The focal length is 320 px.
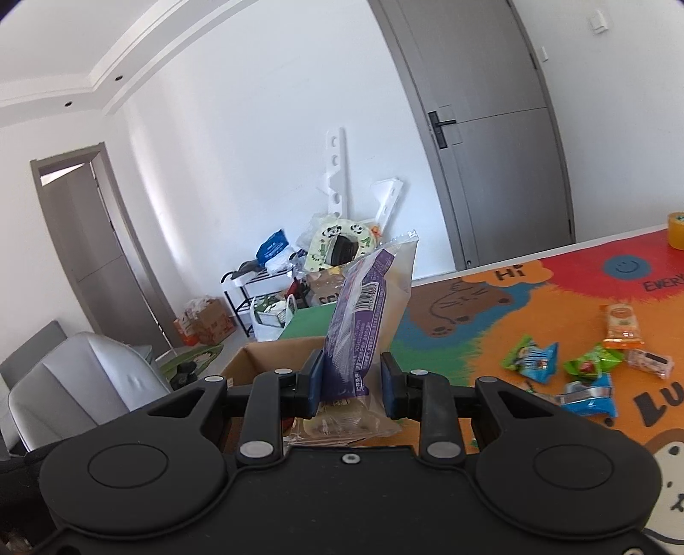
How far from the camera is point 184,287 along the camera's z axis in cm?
258.2

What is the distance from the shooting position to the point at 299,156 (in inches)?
74.88

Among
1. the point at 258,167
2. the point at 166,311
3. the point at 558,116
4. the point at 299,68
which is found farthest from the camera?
the point at 166,311

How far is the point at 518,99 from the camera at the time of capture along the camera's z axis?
4.822 feet

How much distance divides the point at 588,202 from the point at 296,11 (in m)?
2.10

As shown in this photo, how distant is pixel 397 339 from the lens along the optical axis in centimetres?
45.7

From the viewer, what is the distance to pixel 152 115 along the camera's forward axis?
1938 mm

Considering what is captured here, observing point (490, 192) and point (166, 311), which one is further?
point (166, 311)

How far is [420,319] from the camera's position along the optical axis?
486mm

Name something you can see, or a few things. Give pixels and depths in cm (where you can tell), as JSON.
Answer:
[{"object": "grey chair", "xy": [86, 384], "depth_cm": 59.1}, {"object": "orange tape roll", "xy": [676, 231]}, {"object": "colourful cartoon mat", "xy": [513, 308], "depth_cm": 41.8}]

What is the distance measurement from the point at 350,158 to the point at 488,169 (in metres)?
0.84

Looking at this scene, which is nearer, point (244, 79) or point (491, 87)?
point (491, 87)

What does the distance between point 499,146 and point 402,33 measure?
0.89 meters

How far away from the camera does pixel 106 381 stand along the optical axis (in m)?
0.64

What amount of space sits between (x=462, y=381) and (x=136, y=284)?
2.85 m

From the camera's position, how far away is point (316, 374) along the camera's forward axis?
0.362 ft

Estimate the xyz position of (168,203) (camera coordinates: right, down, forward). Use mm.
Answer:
(-1499, -633, 2255)

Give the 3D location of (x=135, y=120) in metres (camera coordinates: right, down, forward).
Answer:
(-1.813, -1.346, 1.979)
